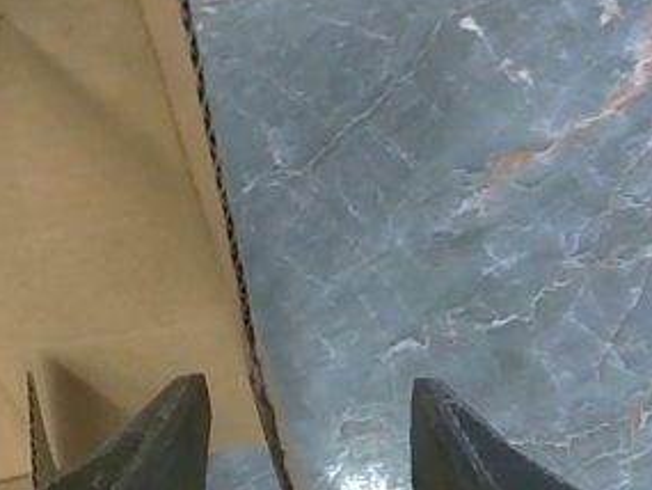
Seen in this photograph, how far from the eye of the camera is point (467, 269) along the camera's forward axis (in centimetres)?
27.8

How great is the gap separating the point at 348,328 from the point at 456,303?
0.034 metres

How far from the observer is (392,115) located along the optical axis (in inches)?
11.31

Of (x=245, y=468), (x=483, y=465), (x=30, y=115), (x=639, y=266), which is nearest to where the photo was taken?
(x=483, y=465)

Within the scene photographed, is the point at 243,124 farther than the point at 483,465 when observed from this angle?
Yes

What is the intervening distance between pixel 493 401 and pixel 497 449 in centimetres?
16.5

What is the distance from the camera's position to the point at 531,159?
11.33 inches

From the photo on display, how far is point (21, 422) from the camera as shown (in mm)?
228

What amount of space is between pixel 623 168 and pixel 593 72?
0.110ft

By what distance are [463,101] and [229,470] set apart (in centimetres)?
13.7

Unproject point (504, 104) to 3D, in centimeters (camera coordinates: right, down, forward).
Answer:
(5.8, -4.5, 29.1)

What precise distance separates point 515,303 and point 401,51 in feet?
0.292

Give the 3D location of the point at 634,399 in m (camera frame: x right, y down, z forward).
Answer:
(0.095, 0.048, 0.273)

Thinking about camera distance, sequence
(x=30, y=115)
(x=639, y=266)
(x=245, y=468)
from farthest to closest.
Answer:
(x=639, y=266), (x=245, y=468), (x=30, y=115)

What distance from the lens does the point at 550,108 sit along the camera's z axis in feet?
0.957

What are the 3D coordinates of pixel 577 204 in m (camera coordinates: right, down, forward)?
(0.080, -0.013, 0.285)

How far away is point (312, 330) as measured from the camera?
27.1cm

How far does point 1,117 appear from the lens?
15.7 centimetres

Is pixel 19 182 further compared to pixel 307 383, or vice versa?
pixel 307 383

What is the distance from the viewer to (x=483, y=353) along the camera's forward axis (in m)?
0.273

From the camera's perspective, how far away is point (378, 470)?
26.3 cm
